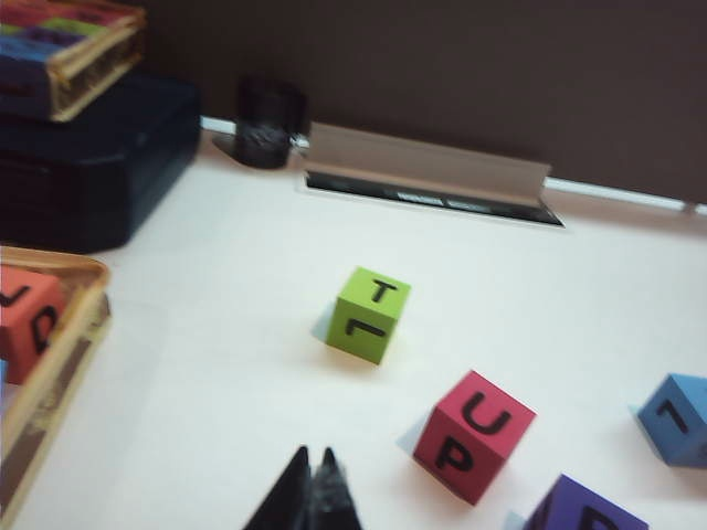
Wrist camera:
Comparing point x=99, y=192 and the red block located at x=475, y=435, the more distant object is point x=99, y=192.
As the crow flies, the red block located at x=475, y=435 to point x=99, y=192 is 0.343m.
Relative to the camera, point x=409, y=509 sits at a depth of 0.307m.
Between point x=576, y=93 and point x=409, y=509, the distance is 0.654m.
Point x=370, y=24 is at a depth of 0.655m.
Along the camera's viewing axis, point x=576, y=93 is 0.738m out.
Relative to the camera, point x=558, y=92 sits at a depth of 0.734m.
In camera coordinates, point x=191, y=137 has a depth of 0.598m.
